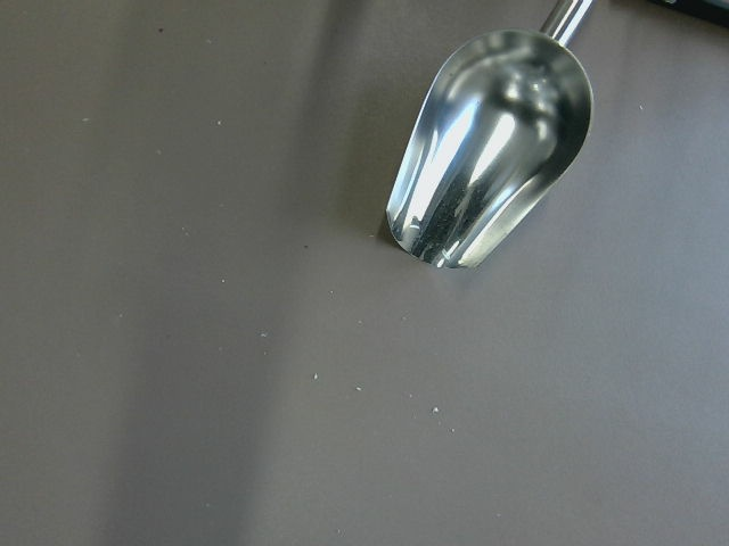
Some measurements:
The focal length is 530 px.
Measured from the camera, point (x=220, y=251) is 13.2 inches away.
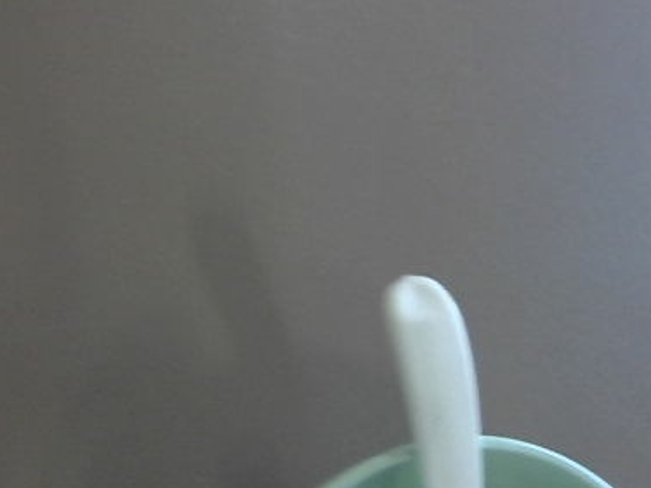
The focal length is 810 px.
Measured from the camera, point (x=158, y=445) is 8.8 inches away.
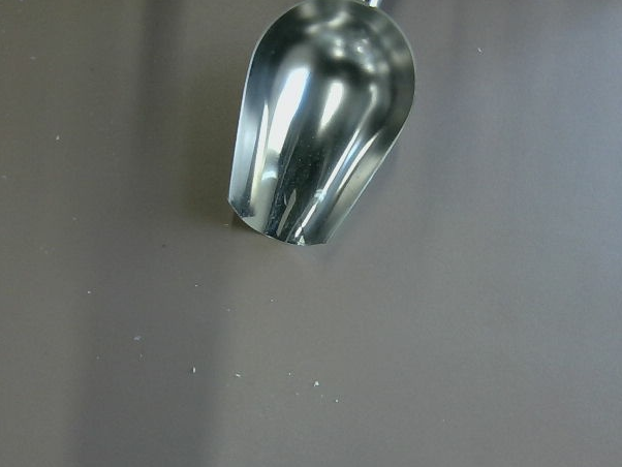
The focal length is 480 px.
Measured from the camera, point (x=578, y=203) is 12.6 inches away.
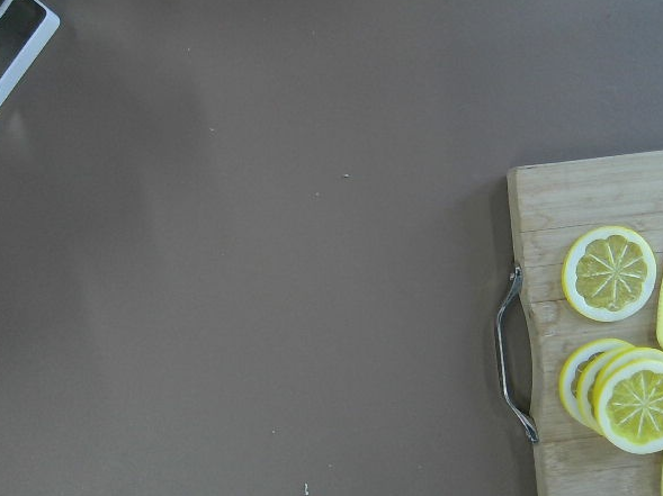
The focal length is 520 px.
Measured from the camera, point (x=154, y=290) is 13.3 inches away.
